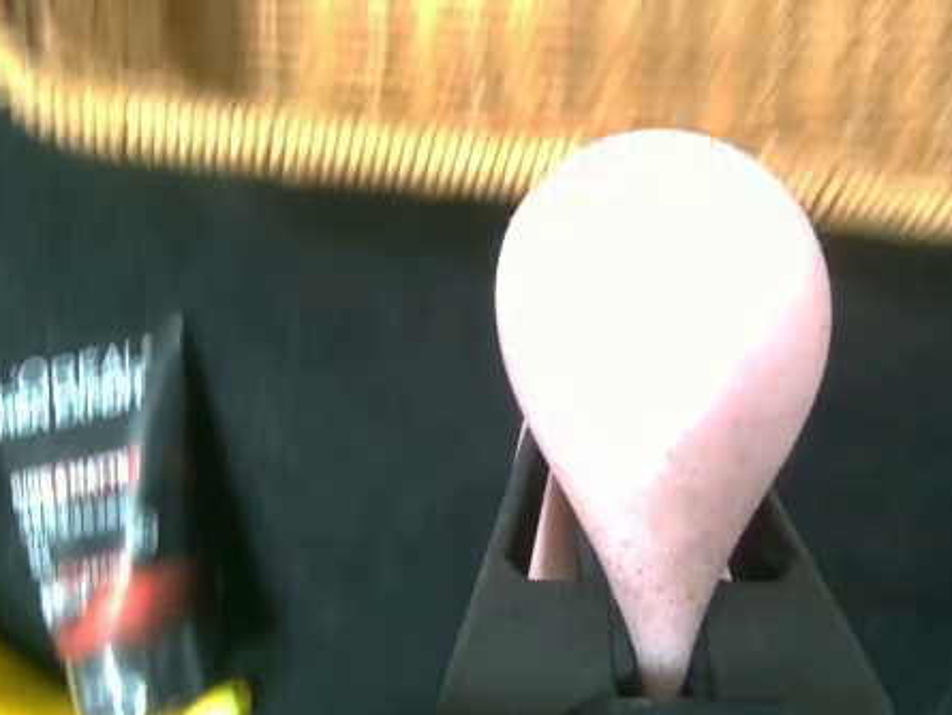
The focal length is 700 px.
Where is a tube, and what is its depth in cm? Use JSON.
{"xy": [90, 405], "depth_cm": 22.5}
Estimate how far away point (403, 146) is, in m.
0.15
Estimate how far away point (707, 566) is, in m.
0.08
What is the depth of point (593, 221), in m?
0.08
